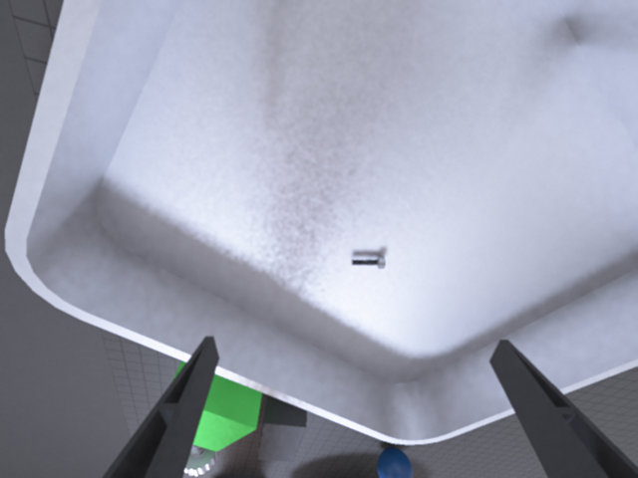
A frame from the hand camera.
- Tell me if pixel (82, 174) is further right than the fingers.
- No
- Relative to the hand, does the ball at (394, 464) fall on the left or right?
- The answer is right.
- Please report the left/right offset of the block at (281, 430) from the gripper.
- 4.8 centimeters to the left, approximately.
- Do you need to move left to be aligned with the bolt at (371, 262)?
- No
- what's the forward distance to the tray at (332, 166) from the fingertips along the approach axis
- The tray at (332, 166): 7.0 centimeters.
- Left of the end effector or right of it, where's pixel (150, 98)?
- Pretty sure it's left.
